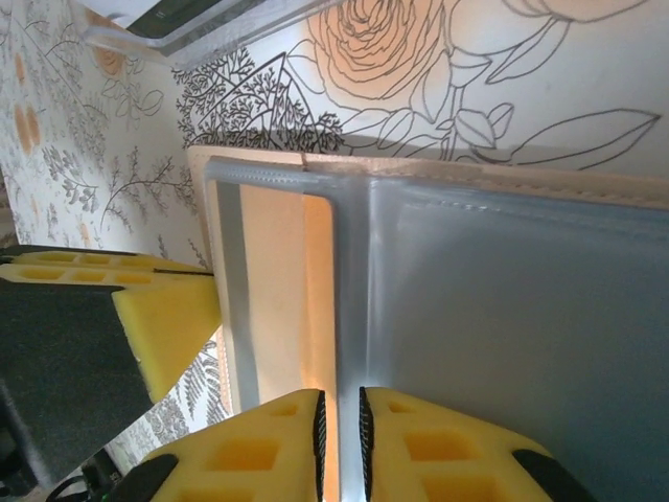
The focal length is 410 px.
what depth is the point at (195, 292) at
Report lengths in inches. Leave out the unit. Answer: 5.1
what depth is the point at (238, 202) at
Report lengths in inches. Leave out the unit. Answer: 4.4
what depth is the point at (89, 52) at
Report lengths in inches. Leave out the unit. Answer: 7.6
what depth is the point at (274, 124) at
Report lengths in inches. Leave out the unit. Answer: 4.4
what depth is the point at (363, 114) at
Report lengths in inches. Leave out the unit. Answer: 3.5
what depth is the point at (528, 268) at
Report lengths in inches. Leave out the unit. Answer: 2.5
